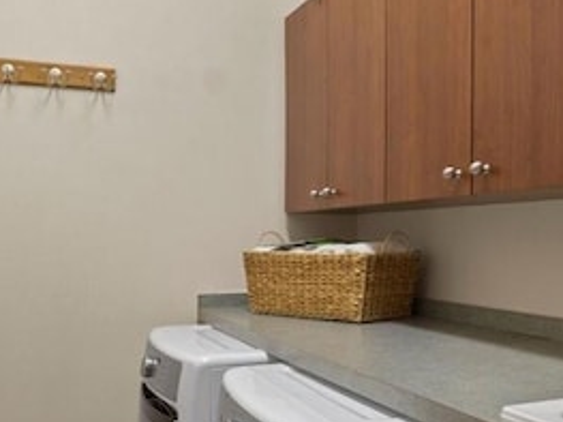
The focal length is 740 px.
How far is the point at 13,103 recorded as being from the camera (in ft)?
8.16

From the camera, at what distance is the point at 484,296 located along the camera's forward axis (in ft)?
6.95

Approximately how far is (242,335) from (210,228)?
0.74m

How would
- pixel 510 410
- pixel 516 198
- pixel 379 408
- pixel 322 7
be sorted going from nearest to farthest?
1. pixel 510 410
2. pixel 379 408
3. pixel 516 198
4. pixel 322 7

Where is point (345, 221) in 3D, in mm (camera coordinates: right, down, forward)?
(261, 43, 2924)

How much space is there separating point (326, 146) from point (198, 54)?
649mm

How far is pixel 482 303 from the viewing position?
213 centimetres

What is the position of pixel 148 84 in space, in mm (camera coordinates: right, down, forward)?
(-463, -447, 2646)

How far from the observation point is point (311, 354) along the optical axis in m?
1.60

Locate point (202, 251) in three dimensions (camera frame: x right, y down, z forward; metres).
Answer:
(-0.28, 0.15, 2.69)

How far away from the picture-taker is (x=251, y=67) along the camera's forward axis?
9.14 feet

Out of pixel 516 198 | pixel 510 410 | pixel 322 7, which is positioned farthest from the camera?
pixel 322 7

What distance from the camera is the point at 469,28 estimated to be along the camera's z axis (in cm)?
164

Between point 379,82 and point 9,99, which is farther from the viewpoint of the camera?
point 9,99

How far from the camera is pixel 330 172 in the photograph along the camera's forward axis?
2381 millimetres

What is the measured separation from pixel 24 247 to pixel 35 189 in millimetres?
193

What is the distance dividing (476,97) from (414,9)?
0.38m

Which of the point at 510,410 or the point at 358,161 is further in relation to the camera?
the point at 358,161

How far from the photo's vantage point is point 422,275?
2.45 meters

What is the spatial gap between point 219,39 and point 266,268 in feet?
2.95

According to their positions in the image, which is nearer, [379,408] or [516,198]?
[379,408]

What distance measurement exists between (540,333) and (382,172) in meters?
0.60

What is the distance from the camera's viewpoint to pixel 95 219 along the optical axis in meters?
2.57
